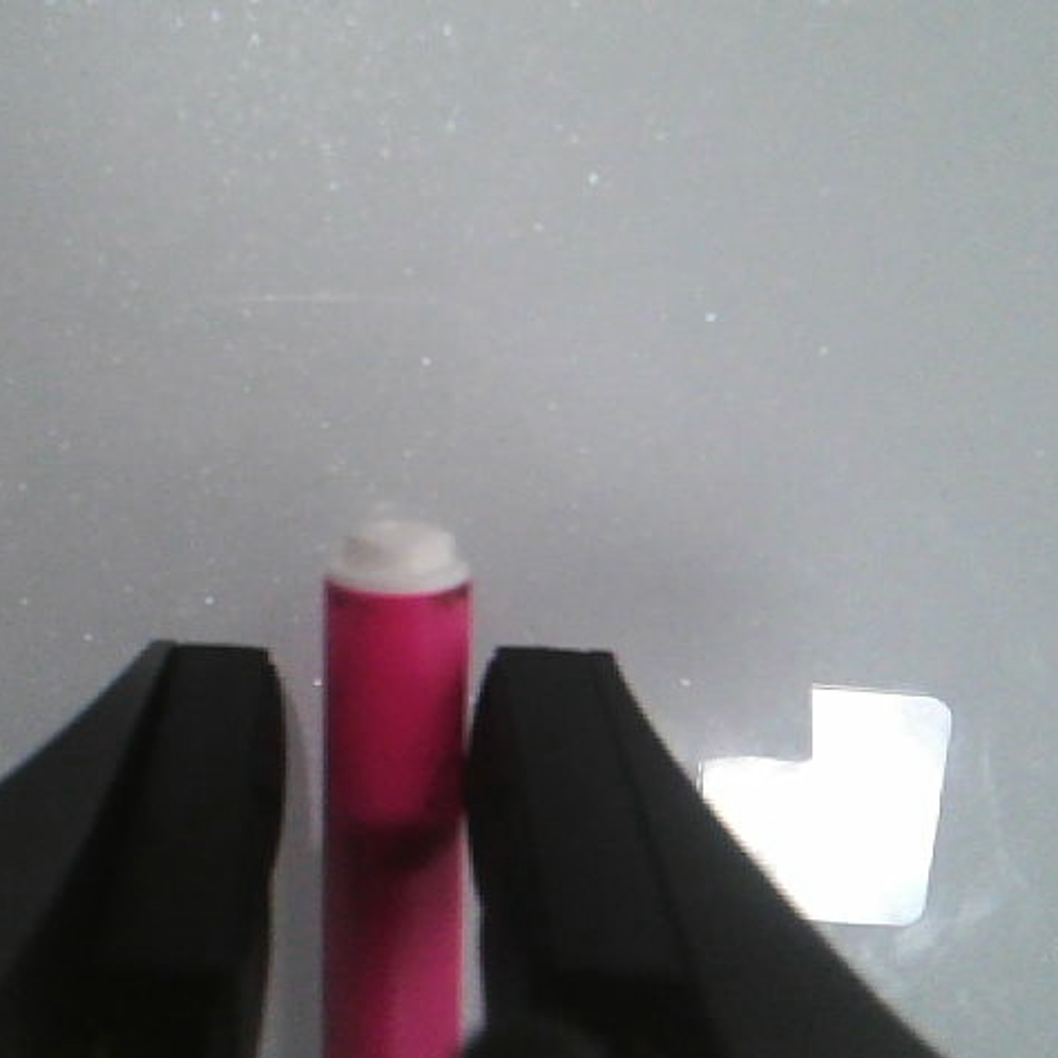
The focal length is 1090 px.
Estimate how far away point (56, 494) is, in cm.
12.3
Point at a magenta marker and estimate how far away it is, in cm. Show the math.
Position in the image: (398, 751)
Endpoints: (324, 795), (463, 795)
Size in the image = 463 − 324 = 139 px
Real size ≈ 1.5 cm
Distance = focal length × real size / size in the image = 1090 × 1.5 / 139 = 11.8 cm
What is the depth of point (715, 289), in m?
0.122
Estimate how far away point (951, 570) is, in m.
0.126
